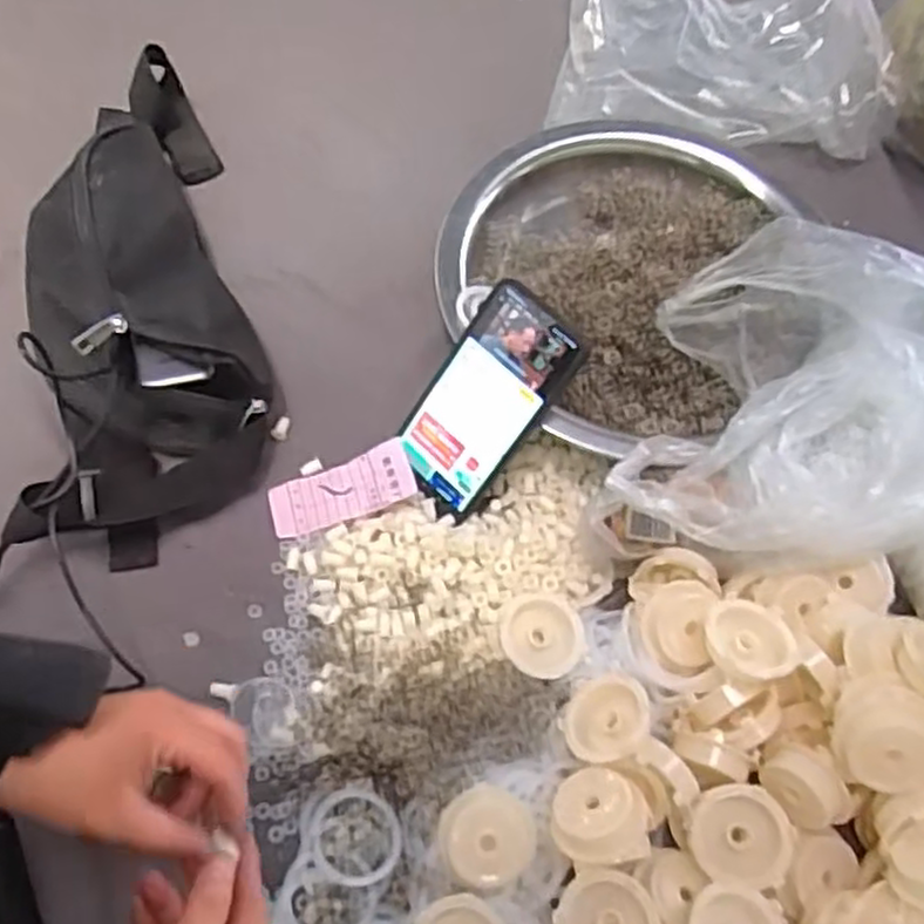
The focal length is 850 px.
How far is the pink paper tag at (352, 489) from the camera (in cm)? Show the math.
Opposite edges: (272, 523), (410, 466)
Physical size across the line of sight: about 10.5 cm
Apparent size = sqrt((410 - 272)^2 + (523 - 466)^2) = 149 px
Distance = focal length * physical size / apparent size = 850 * 10.5 / 149 = 59.9 cm
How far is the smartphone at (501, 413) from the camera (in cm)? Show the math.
Opposite edges: (547, 306), (424, 492)
Physical size across the line of sight: about 15.0 cm
Apparent size = sqrt((547 - 424)^2 + (492 - 306)^2) = 223 px
Distance = focal length * physical size / apparent size = 850 * 15.0 / 223 = 57.2 cm
